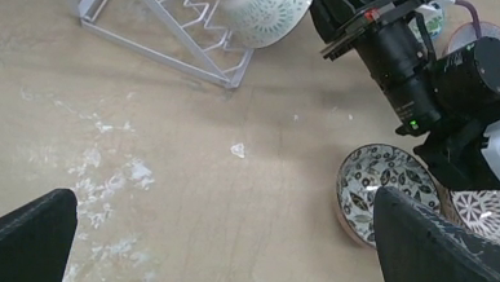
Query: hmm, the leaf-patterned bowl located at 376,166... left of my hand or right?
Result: right
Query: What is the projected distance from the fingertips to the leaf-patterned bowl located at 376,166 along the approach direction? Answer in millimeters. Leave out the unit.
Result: 249
